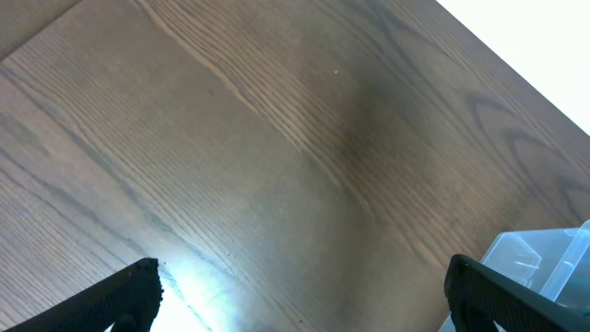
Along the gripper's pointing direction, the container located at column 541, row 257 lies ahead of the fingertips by 205 millimetres.
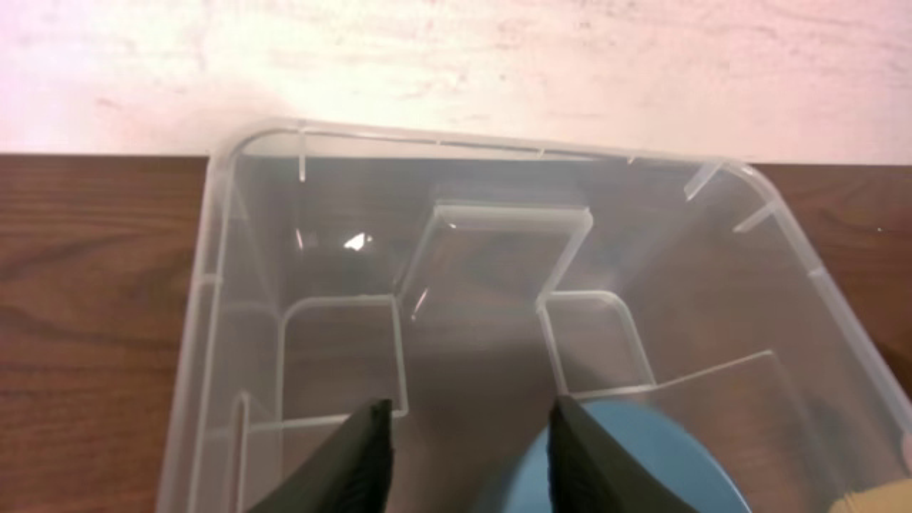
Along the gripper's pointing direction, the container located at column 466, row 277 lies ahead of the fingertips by 189 millimetres.
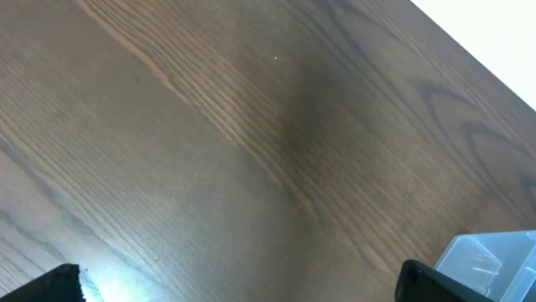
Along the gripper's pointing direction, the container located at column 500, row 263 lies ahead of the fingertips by 207 millimetres.
